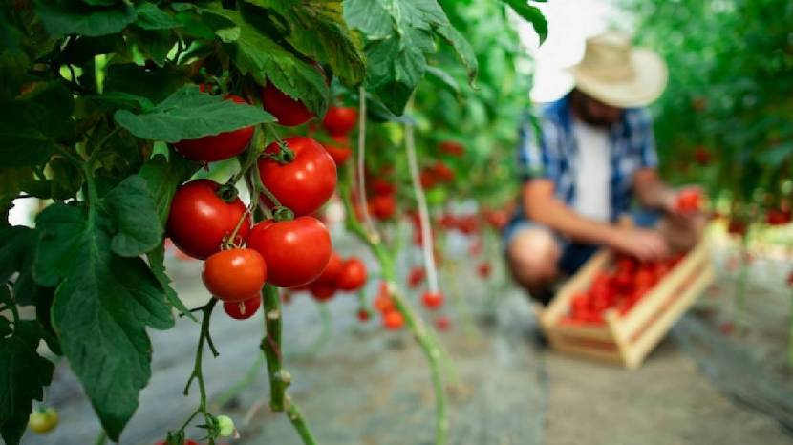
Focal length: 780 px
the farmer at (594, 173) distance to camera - 252.0 cm
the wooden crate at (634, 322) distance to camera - 197.5 cm
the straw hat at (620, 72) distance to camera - 241.9 cm
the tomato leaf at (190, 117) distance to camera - 74.4 cm
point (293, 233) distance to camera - 79.6 cm
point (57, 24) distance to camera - 71.5 cm
